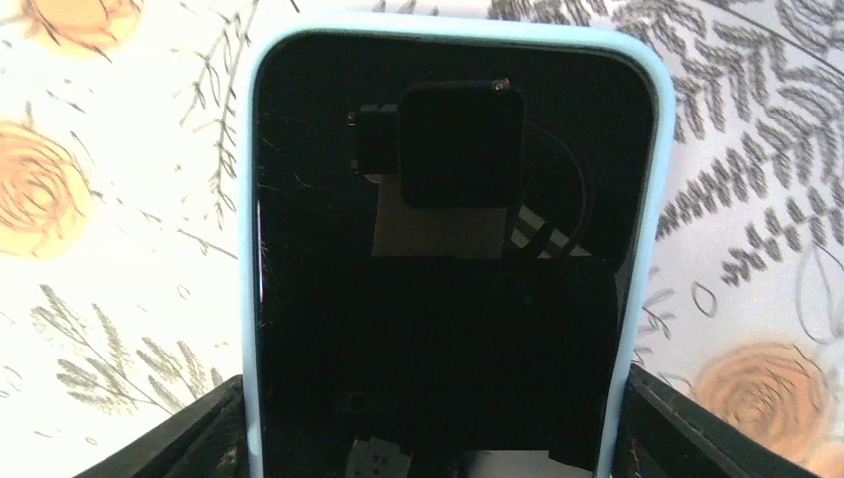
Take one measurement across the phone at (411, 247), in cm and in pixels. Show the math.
Real size ≈ 8.1 cm
Edges: (240, 243), (650, 254)
Size in the image = sqrt((650 - 240)^2 + (254 - 243)^2) = 410 px
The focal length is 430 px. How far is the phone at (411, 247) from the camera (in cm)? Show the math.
Depth = focal length * real size / size in the image = 430 * 8.1 / 410 = 8.5 cm
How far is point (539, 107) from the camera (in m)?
0.079
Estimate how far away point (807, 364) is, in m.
0.105
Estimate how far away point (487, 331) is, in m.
0.085
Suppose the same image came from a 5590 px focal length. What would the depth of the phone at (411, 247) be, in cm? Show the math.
Depth = focal length * real size / size in the image = 5590 * 8.1 / 410 = 110.4 cm
